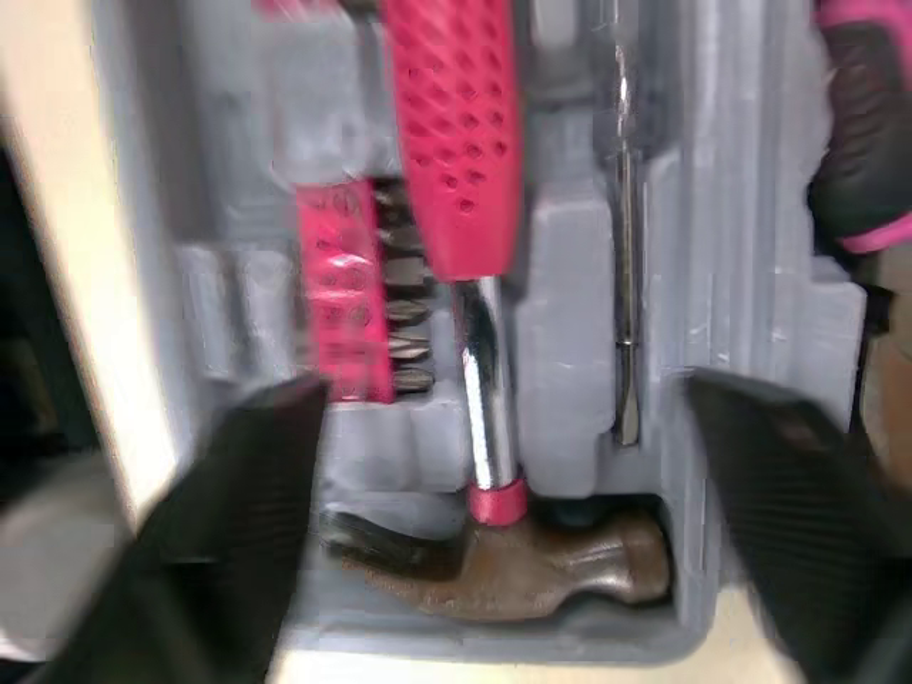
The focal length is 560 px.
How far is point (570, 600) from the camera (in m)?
0.128
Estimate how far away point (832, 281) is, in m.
0.104
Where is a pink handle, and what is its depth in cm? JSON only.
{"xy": [453, 70], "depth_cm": 9.9}
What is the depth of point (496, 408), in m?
0.120
